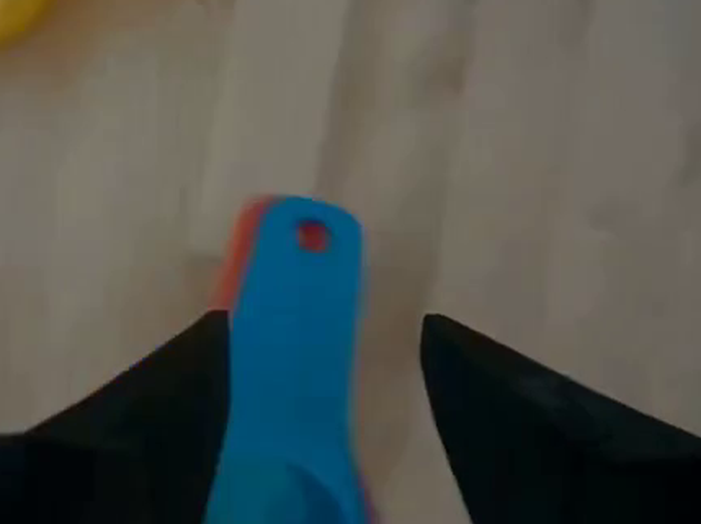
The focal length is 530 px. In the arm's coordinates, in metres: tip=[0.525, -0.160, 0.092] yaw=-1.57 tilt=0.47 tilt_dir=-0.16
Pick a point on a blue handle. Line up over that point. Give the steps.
Blue handle: at (294, 328)
Spot straight below the gripper: (321, 338)
Gap right in the image ≈ -0.007 m
Gap up in the image ≈ 0.002 m
Image right, in the arm's axes = (cos(yaw), sin(yaw)) = (cos(-1.57), sin(-1.57)) = (0.001, -1.000)
Image up, in the arm's axes = (-sin(yaw), cos(yaw)) = (1.000, 0.001)
Move = gap right · image right + gap up · image up = -0.007 · (0.001, -1.000) + 0.002 · (1.000, 0.001) = (0.002, 0.007) m
Goal = tip + move = (0.525, -0.160) + (0.002, 0.007) = (0.527, -0.153) m
Distance to move = √(0.002² + 0.007²) = 0.007 m
Lined up already (within 0.02 m)? 0.007 < 0.02, so yes
